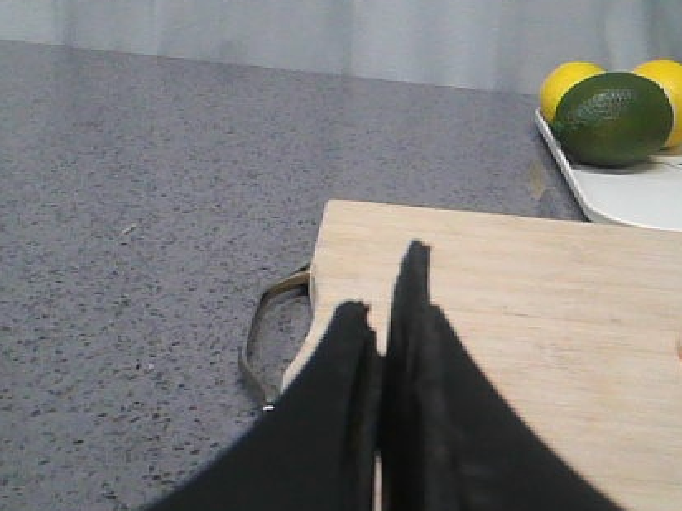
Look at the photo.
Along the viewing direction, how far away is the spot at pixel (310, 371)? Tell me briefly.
The camera is 101 mm from the spot at pixel (310, 371).
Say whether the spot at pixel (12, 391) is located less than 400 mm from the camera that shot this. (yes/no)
Yes
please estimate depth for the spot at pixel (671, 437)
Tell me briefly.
Somewhere near 256 mm.
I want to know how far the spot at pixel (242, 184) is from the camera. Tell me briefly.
About 477 mm from the camera.
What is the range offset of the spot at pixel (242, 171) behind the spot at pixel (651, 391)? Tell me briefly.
219 mm farther.
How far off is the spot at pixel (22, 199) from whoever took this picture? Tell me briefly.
435 mm.
